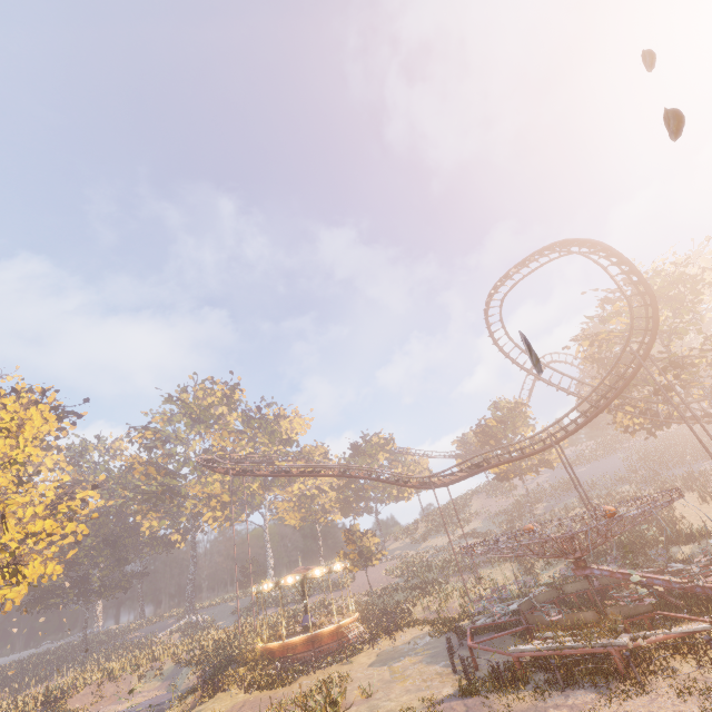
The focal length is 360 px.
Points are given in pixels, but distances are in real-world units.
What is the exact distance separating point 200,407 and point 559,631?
70.3 meters

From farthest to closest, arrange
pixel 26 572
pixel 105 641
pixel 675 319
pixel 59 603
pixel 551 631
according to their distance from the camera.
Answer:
1. pixel 105 641
2. pixel 59 603
3. pixel 675 319
4. pixel 26 572
5. pixel 551 631

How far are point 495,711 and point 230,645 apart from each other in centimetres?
3101

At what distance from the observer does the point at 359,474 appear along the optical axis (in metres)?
34.6

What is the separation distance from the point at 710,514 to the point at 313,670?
106 feet

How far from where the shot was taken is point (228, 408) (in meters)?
72.4

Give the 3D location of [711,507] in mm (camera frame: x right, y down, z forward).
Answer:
(29610, 12650, 29656)

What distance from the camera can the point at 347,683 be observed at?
1675 centimetres

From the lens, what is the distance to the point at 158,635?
5216cm

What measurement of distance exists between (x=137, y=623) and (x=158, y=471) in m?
30.4

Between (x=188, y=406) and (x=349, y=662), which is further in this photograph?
(x=188, y=406)

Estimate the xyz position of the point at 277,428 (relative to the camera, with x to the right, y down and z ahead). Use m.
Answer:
(-15.82, 14.70, 71.81)

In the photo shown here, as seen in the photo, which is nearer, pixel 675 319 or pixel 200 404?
pixel 675 319

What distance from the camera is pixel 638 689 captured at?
929 cm

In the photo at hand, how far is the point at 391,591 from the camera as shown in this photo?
3841cm

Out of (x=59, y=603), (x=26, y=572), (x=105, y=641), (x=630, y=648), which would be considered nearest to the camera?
(x=630, y=648)

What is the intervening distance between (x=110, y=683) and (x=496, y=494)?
59.4 meters

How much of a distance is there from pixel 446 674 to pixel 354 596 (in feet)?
111

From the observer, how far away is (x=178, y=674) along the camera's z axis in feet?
101

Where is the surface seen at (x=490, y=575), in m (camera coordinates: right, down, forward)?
(13.00, 21.31, 34.53)

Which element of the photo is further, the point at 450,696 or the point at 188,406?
the point at 188,406

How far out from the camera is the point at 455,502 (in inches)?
2847

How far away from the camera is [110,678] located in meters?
31.3
